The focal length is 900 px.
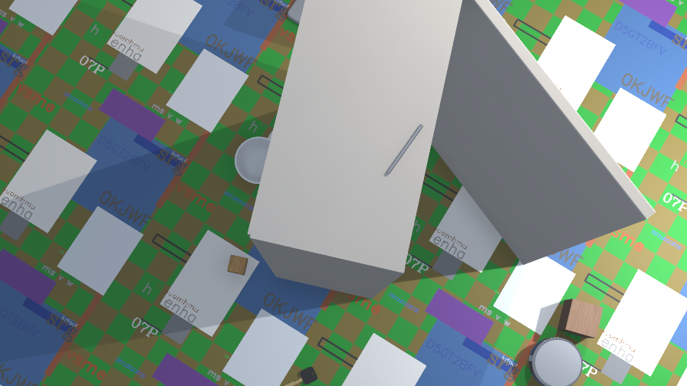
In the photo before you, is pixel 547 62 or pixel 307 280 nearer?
pixel 307 280

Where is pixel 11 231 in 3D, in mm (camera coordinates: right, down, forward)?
(-568, 66, 1536)

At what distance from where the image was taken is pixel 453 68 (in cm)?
121.1

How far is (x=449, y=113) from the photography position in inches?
53.57

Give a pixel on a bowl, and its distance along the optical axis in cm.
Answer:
[251,158], 156.3 cm

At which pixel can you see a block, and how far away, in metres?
(237, 265), 1.509 metres

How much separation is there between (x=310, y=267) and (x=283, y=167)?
237mm

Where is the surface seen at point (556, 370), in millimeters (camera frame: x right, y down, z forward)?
(353, 295, 1488)

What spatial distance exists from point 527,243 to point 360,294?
28.3 centimetres

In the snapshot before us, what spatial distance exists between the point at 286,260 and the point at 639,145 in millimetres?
773

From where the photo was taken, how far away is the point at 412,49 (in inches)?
38.93

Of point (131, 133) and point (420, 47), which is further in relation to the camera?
point (131, 133)

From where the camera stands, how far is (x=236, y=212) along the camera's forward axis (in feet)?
5.090

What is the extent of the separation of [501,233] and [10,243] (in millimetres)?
841

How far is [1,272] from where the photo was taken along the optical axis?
152.4cm

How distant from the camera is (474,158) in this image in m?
1.392

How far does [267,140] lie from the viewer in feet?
5.076

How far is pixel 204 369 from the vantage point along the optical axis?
1.507 metres
